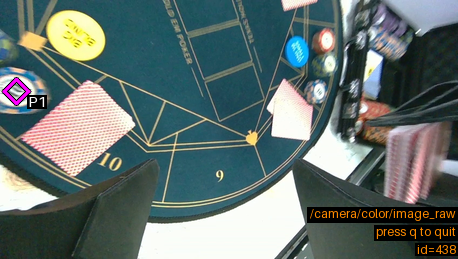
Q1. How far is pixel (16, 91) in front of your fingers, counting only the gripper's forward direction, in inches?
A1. 3.0 inches

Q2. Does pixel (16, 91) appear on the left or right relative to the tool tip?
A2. left

